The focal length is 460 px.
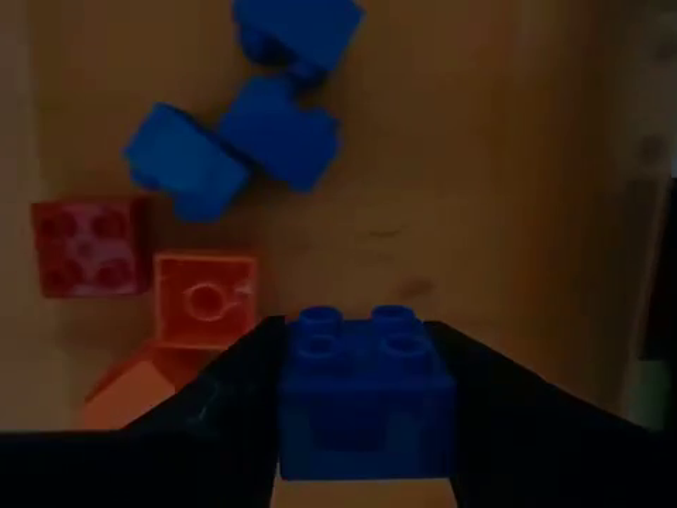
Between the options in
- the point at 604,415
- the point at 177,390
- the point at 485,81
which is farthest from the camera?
the point at 485,81

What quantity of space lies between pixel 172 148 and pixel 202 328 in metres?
0.06

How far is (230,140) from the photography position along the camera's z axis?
0.13 m

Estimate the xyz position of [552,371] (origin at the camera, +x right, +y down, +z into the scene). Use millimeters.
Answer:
(88, 49, 193)

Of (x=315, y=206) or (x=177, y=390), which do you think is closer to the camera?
(x=177, y=390)

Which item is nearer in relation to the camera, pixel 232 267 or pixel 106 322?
pixel 232 267

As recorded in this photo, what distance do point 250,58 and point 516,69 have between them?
94mm

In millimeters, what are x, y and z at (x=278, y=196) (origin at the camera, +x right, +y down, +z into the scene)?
(-22, -21, 166)

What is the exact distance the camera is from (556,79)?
0.17 metres

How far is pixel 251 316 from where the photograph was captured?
15.0 cm

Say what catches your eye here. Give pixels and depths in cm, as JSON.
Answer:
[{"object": "small blue block", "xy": [363, 388], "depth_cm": 7.8}]

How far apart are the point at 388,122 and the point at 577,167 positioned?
0.07 metres

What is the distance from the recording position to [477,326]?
0.609ft

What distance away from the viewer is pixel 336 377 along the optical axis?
8.2 centimetres

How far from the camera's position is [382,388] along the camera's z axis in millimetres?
78

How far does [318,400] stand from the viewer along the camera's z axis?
0.254ft

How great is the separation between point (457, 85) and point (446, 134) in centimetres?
1.7

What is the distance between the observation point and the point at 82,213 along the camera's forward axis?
0.14 metres
